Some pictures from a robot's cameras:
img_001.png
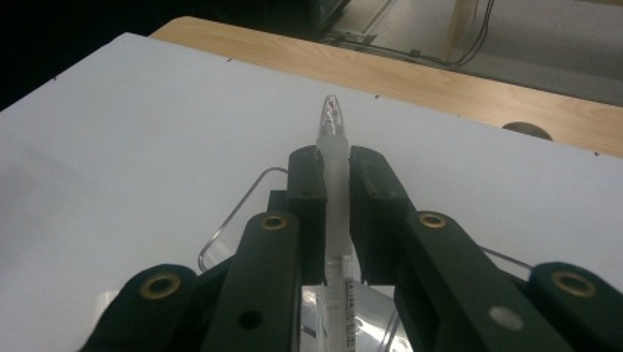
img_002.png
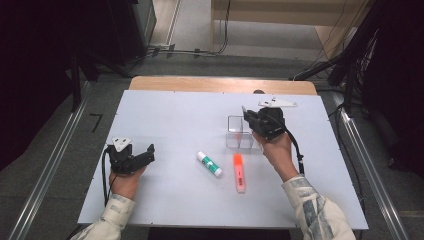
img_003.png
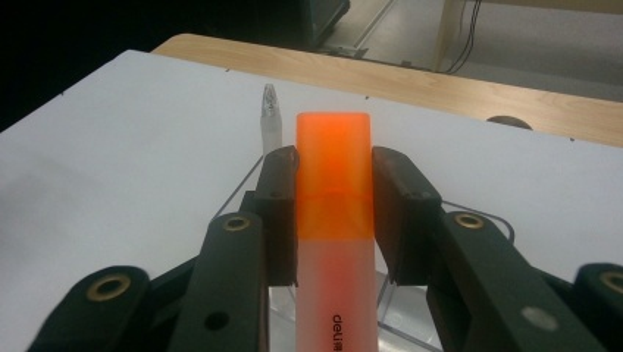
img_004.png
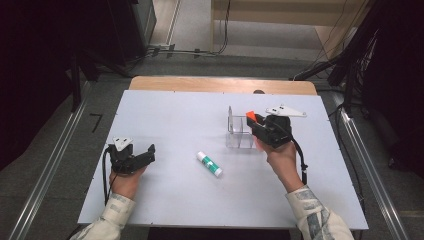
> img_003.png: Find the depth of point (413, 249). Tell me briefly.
Along the camera's viewing axis, point (413, 249) is 7.6cm out.
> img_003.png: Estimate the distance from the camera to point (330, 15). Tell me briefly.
The range from the camera to point (330, 15) is 187.5cm.
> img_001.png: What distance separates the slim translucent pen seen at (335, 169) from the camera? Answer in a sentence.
In camera coordinates, the slim translucent pen seen at (335, 169) has a depth of 10.3cm.
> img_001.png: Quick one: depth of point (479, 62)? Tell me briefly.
The depth of point (479, 62) is 151.0cm.
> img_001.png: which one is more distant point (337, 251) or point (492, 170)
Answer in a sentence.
As for point (337, 251) and point (492, 170), the farther away is point (492, 170).
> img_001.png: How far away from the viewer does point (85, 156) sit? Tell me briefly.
Point (85, 156) is at a depth of 32.6cm.
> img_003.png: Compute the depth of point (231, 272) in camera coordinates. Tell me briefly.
The camera is separated from point (231, 272) by 5.7cm.
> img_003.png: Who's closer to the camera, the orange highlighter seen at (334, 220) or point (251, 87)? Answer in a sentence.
Between the orange highlighter seen at (334, 220) and point (251, 87), the one that comes first in depth is the orange highlighter seen at (334, 220).
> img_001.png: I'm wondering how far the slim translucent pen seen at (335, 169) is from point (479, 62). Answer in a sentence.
Point (479, 62) and the slim translucent pen seen at (335, 169) sit about 170.4cm from each other.
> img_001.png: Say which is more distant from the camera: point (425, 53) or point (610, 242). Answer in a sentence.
Of point (425, 53) and point (610, 242), the one sitting further away is point (425, 53).
